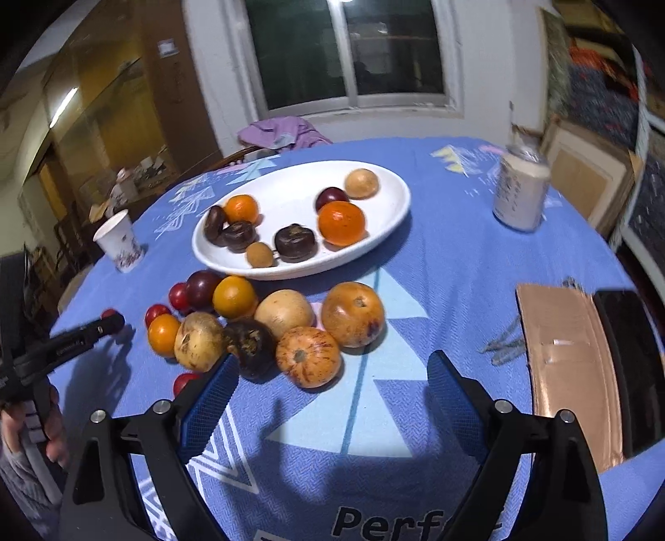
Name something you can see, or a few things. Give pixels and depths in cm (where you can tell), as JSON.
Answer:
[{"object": "drink can", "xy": [522, 194], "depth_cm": 20.8}, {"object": "plate", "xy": [391, 196], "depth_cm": 28.9}, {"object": "tan wallet", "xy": [570, 366]}, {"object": "black phone", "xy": [628, 358]}]

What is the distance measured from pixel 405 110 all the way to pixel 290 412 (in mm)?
1393

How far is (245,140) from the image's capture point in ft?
3.287

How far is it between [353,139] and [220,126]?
77.7 centimetres

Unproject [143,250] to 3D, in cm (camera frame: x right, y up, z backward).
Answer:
(-33.7, 5.9, -35.9)

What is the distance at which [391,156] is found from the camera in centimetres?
43.3

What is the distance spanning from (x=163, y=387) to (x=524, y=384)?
27.9 centimetres

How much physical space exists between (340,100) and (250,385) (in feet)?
4.839

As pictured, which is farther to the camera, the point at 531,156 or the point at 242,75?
the point at 242,75

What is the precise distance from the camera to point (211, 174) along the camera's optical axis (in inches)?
22.67

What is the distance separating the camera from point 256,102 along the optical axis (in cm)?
118.0

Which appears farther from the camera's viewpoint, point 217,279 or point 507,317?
point 217,279

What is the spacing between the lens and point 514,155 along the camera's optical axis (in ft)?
0.644

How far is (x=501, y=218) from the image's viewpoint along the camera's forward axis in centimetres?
24.9

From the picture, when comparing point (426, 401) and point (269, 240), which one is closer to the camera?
point (426, 401)

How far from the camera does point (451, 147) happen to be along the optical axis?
43.8 centimetres

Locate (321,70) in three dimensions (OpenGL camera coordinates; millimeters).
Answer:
(-72, 1172, -1041)

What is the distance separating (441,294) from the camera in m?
0.197
